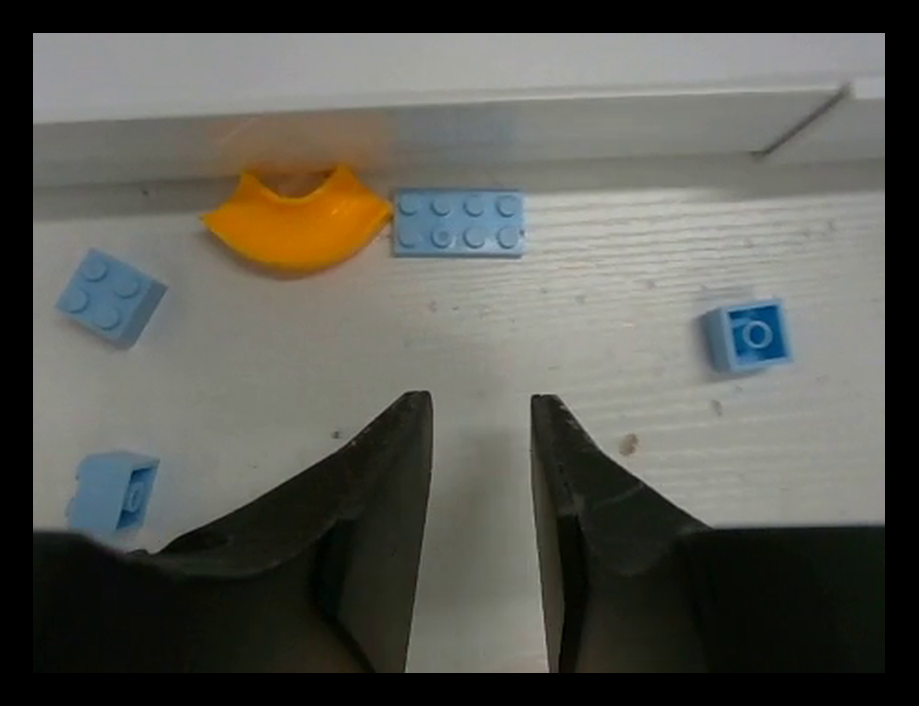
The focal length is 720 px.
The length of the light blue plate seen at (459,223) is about 3 centimetres.
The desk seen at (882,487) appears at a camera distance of 18 centimetres.
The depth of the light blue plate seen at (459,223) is 18 centimetres.
